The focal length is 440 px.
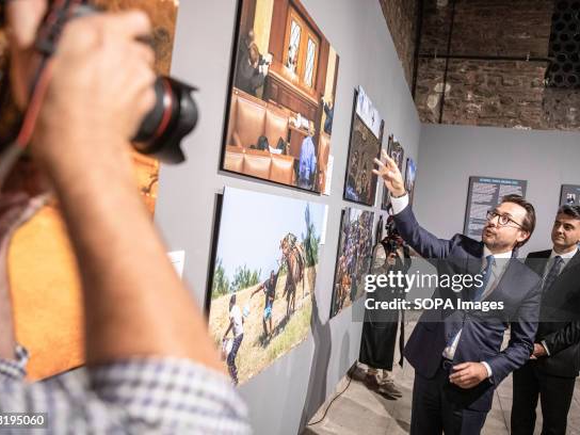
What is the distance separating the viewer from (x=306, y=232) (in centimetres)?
232

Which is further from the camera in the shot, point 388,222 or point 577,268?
point 388,222

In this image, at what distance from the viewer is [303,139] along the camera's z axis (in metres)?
2.03

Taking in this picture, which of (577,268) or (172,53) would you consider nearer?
(172,53)

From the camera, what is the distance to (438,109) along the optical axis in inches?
321

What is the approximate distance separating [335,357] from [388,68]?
2.69m

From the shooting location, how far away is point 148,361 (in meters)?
0.38

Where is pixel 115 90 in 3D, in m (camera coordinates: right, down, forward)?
(-0.15, -0.11, 0.39)

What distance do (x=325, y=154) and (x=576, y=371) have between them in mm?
2200

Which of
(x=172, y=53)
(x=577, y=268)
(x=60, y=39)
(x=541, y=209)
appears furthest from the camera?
(x=541, y=209)

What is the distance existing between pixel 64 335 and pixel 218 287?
639mm

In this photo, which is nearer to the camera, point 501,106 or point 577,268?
point 577,268

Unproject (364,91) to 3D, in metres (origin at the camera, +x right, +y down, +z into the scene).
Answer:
(0.54, -0.92, 3.22)

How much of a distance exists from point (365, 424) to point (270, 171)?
2662 mm

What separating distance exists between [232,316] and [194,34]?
38.4 inches

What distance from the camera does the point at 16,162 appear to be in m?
0.46

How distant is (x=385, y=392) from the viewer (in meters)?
4.16

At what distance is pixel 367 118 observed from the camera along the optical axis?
3371 millimetres

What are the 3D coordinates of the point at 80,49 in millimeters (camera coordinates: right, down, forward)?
(-179, -143, 380)

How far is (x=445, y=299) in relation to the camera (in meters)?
2.53

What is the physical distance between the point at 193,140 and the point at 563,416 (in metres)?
2.98

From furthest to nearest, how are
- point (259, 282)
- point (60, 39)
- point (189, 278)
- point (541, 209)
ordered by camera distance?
point (541, 209), point (259, 282), point (189, 278), point (60, 39)

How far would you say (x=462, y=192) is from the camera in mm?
7530
